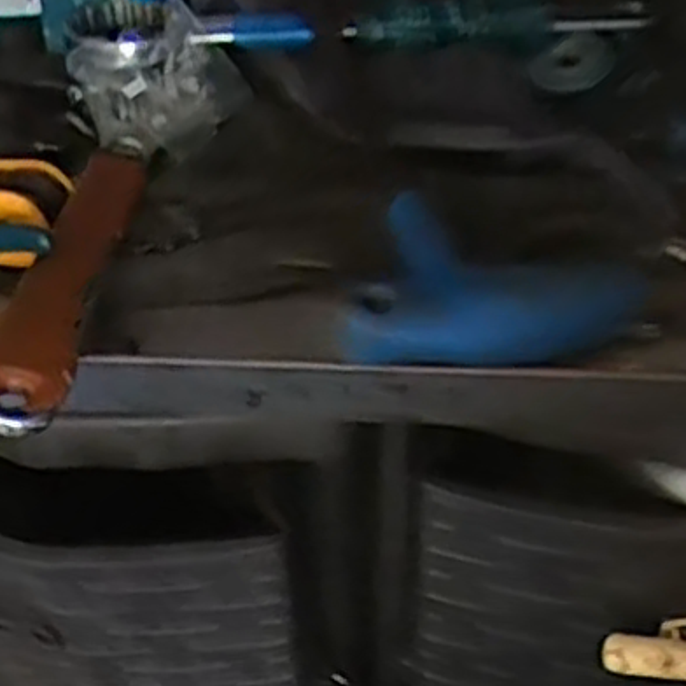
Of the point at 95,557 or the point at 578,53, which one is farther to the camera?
the point at 578,53

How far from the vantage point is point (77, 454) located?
0.400m

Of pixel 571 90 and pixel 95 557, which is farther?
pixel 571 90

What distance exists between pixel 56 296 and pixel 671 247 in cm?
21.9

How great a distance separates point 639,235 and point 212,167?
17.7 cm

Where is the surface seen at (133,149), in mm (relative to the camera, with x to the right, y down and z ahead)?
(-84, -75, 449)

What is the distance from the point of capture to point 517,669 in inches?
18.46

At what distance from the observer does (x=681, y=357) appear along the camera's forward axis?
373mm

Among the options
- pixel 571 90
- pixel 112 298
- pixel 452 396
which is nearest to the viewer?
pixel 452 396

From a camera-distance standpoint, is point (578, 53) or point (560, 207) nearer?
point (560, 207)

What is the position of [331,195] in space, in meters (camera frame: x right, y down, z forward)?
(-0.004, -0.056, 0.438)

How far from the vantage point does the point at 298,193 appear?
1.450 ft

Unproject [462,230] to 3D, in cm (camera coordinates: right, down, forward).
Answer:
(4.3, -3.9, 39.6)

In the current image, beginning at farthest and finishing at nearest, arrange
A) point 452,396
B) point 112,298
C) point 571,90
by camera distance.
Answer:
point 571,90 → point 112,298 → point 452,396

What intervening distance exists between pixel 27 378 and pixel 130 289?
0.078m

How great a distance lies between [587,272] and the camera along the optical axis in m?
0.382

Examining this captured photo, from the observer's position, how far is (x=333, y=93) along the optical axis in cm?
48.3

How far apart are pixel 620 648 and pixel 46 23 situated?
376 millimetres

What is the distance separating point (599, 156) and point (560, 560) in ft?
0.517

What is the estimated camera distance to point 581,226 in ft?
1.330

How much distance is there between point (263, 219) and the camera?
0.435 meters

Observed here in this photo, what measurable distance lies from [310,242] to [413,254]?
60 millimetres

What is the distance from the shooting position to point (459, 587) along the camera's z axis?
442 mm
